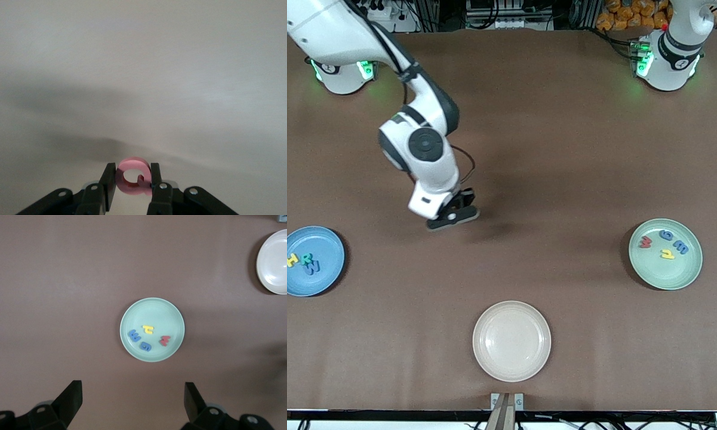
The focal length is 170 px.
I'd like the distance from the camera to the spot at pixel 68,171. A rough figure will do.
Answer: roughly 22 centimeters
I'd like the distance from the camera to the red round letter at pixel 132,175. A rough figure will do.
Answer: roughly 22 centimeters
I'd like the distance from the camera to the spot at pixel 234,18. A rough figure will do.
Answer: roughly 21 centimeters
